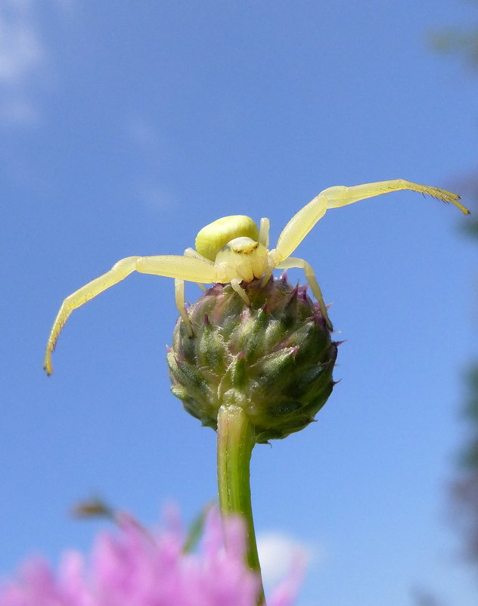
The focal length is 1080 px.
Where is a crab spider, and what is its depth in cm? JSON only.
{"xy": [237, 252], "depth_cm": 6.7}
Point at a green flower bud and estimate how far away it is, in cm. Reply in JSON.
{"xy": [255, 357], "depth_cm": 6.1}
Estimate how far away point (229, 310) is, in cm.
6.3
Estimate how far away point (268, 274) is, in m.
0.066
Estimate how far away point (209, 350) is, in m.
0.062
